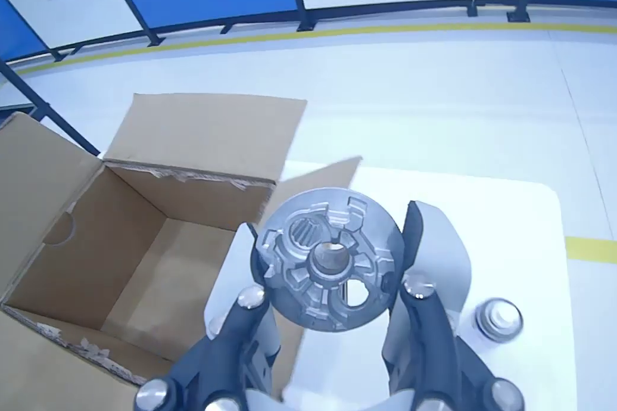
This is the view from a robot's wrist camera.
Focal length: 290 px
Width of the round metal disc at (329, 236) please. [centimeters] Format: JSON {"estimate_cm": 5.1}
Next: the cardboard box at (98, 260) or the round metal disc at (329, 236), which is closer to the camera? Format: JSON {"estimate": "round metal disc"}
